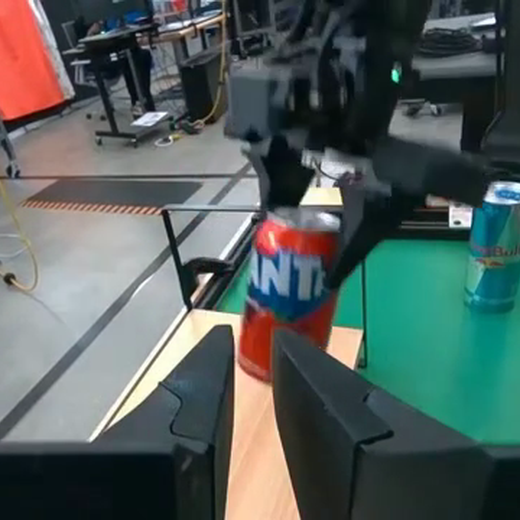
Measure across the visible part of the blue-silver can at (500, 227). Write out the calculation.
Actual size ≈ 13.8 cm
Edge pixels: (487, 309), (508, 182)
Size in pixels = √((508 − 487)² + (309 − 182)²) = 129 px
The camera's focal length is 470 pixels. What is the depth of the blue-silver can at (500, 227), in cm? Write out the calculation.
Distance = focal length × actual size ÷ size in pixels = 470 × 13.8 ÷ 129 = 50.3 cm
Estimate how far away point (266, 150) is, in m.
0.33
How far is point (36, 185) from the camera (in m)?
3.85
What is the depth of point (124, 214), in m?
3.05
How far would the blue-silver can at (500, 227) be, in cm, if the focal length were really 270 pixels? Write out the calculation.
Distance = focal length × actual size ÷ size in pixels = 270 × 13.8 ÷ 129 = 28.9 cm
